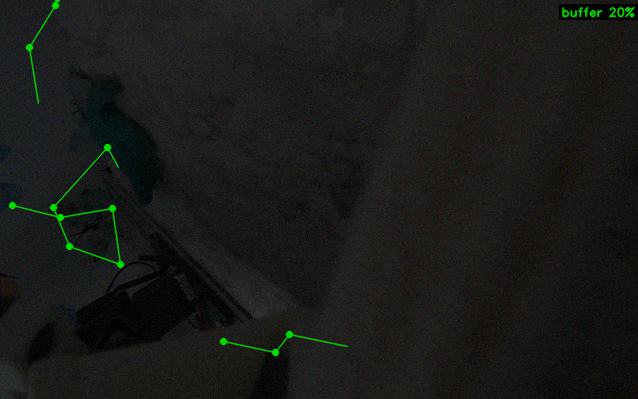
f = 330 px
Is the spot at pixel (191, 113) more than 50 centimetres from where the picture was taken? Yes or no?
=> No.
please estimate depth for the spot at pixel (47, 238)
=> 55.4 centimetres.
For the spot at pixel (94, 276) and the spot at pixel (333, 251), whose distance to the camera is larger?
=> The spot at pixel (94, 276).
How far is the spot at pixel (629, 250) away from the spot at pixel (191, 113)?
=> 25.9 centimetres.
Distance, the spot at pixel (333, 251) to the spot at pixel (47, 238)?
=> 60.9 centimetres.
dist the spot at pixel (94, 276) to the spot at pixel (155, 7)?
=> 60.7 centimetres.
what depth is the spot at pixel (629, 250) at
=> 10.7 centimetres.
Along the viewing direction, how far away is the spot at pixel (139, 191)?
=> 36.3 centimetres.
